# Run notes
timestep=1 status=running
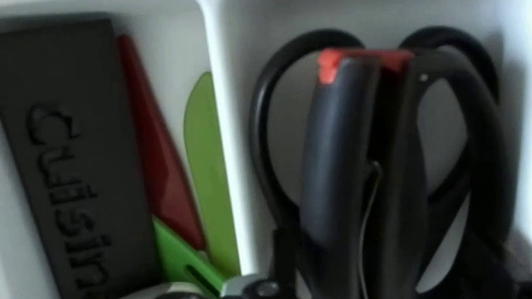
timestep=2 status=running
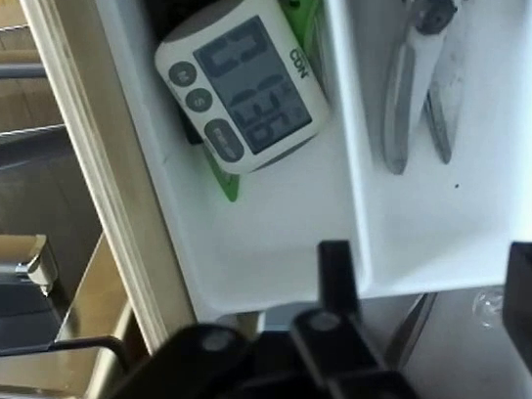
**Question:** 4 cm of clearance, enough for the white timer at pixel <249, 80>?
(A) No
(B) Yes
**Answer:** A

